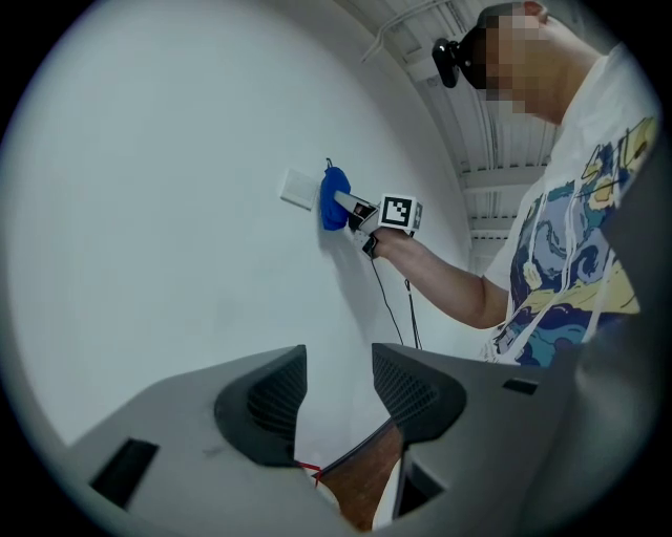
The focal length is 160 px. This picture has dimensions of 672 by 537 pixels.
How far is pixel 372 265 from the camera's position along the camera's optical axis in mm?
578

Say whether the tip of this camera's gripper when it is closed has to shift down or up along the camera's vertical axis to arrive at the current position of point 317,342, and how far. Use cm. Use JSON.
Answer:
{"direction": "down", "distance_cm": 15.8}

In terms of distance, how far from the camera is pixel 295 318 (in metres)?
0.38

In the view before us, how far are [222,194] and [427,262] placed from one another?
43.5cm

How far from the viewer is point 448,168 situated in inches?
62.58

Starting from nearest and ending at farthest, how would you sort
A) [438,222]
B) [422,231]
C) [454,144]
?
[422,231] → [438,222] → [454,144]

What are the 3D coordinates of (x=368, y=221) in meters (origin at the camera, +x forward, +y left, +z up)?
(0.302, -0.060, 0.092)

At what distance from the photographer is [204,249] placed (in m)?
0.24

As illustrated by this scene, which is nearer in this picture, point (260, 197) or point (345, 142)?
point (260, 197)

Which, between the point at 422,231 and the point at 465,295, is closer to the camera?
the point at 465,295

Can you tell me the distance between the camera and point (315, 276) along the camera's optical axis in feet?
1.37

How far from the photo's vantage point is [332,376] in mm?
459

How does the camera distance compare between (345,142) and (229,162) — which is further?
(345,142)

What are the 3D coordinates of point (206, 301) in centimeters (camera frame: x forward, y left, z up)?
(24.8, 24.9, -6.4)

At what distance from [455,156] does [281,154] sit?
2.61m

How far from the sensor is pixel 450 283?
0.28 metres

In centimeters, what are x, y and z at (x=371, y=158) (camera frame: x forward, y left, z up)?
(57.3, -14.0, 45.4)

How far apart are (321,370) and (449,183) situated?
8.388 feet

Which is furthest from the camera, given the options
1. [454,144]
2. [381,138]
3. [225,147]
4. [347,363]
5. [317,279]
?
[454,144]

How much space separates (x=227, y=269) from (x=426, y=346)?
1346 mm

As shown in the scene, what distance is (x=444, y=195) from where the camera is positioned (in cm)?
145.0

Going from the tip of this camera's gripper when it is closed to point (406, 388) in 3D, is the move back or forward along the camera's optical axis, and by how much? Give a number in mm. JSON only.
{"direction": "back", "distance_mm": 50}

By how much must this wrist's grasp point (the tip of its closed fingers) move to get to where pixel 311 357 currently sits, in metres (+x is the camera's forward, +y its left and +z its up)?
(0.298, 0.081, -0.197)

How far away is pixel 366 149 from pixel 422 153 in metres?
0.87

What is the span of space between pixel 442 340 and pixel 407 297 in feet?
3.60

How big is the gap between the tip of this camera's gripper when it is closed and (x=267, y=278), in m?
0.28

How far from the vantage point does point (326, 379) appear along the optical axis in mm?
441
